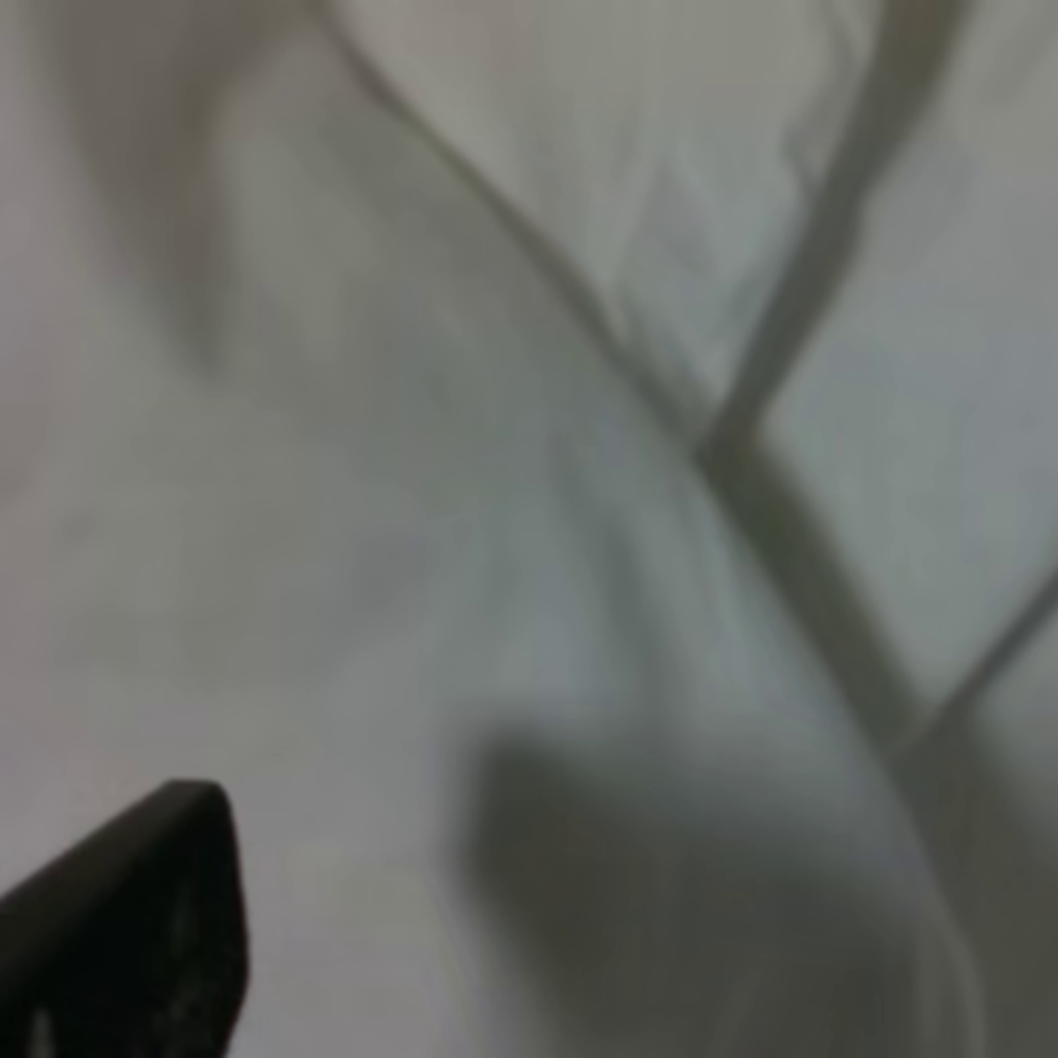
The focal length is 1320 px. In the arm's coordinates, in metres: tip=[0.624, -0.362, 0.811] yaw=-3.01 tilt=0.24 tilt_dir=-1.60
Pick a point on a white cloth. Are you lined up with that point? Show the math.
White cloth: at (358, 556)
Going straight down, the gripper lands at: (712, 685)
Error right in the image ≈ -0.048 m
Error up in the image ≈ 0.019 m
Image right, in the arm's axes = (cos(yaw), sin(yaw)) = (cos(-3.01), sin(-3.01)) = (-0.991, -0.131)
Image up, in the arm's axes = (-sin(yaw), cos(yaw)) = (0.131, -0.991)
Move = error right * image right + error up * image up = -0.048 * (-0.991, -0.131) + 0.019 * (0.131, -0.991) = (0.050, -0.013) m
Target = tip + move = (0.624, -0.362) + (0.050, -0.013) = (0.674, -0.375) m
Length of the move = sqrt(0.050^2 + (-0.013)^2) = 0.052 m
Lined up (within 0.02 m)? 0.052 >= 0.02, so no
